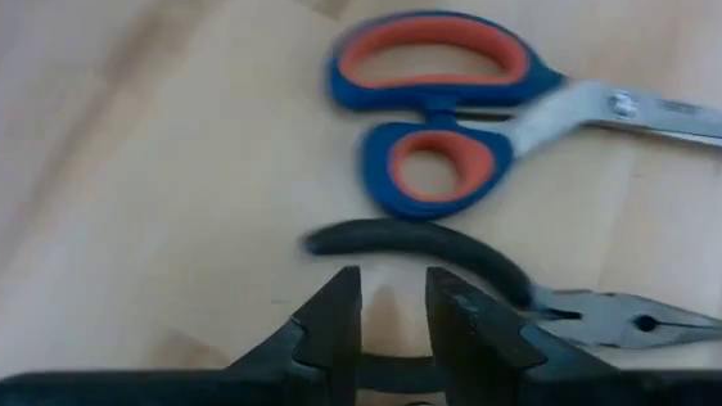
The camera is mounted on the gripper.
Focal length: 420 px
Farther one, the spot at pixel 337,333 or the spot at pixel 183,100? -> the spot at pixel 183,100
From the camera's viewpoint, is the spot at pixel 188,278 closer in than the spot at pixel 347,276? -> nope
How much distance separates the camera from the spot at pixel 154,279 in inches? -> 5.3 inches
What's the z-distance of the spot at pixel 667,320 from the camera in inches? -> 5.6 inches
Estimate the distance that separates the spot at pixel 337,333 and the spot at pixel 667,320. Measure in inches. -> 5.3 inches
